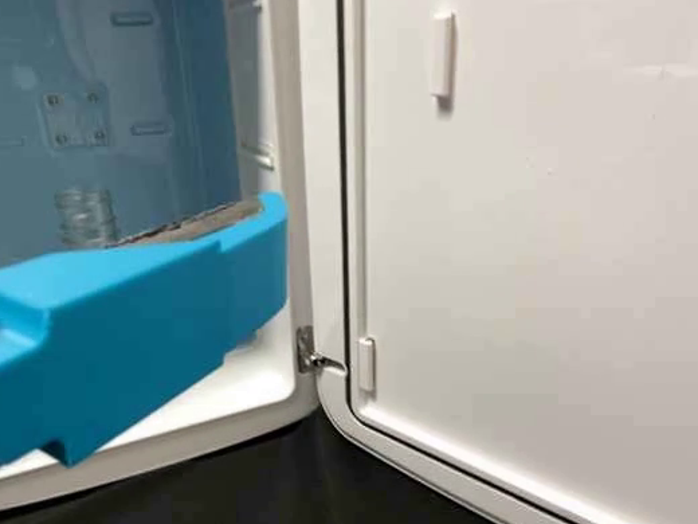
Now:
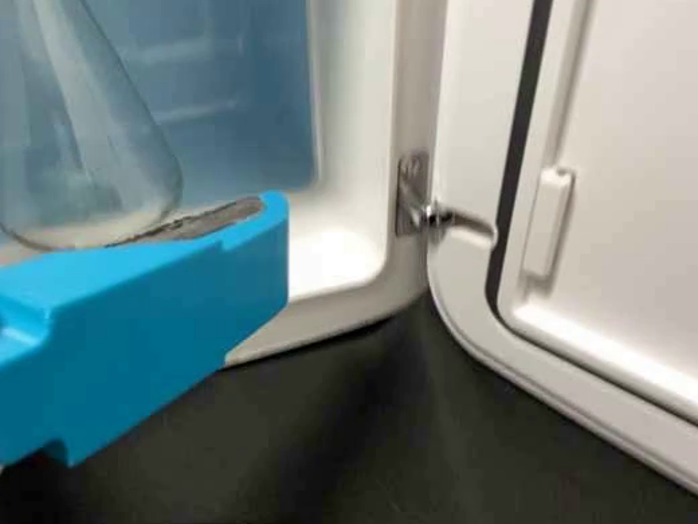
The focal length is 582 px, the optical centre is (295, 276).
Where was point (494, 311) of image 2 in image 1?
[352, 411]
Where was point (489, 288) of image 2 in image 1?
[347, 398]
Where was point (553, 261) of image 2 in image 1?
[373, 383]
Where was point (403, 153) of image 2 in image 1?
[299, 326]
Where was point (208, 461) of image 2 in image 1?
[192, 511]
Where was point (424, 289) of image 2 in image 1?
[319, 403]
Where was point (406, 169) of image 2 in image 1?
[302, 335]
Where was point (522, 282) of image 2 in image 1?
[362, 394]
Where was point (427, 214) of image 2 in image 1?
[313, 359]
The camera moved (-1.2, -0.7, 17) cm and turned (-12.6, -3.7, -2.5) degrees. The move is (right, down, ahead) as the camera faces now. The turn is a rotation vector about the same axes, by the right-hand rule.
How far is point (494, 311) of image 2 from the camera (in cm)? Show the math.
Match in image 1: (352, 411)
Lens distortion: small
Corrected for the turn = (352, 411) rotated by (12.6, 3.7, 2.5) degrees = (385, 284)
Parallax in x = 385 - 494 = -109 px
Pixels from centre = 385 - 295 = 90 px
Depth = (focal length * move right - pixels from centre * move ahead) / parallax = (582 * (-1.2) - 90 * 17) / (-109) = (-698.4 - 1530) / (-109) = -2228.4 / (-109) = 20.4 cm
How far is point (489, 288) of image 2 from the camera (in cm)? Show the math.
Match in image 1: (347, 398)
Lens distortion: small
Corrected for the turn = (347, 398) rotated by (12.6, 3.7, 2.5) degrees = (381, 272)
Parallax in x = 381 - 489 = -108 px
Pixels from centre = 381 - 295 = 86 px
Depth = (focal length * move right - pixels from centre * move ahead) / parallax = (582 * (-1.2) - 86 * 17) / (-108) = (-698.4 - 1462) / (-108) = -2160.4 / (-108) = 20.0 cm
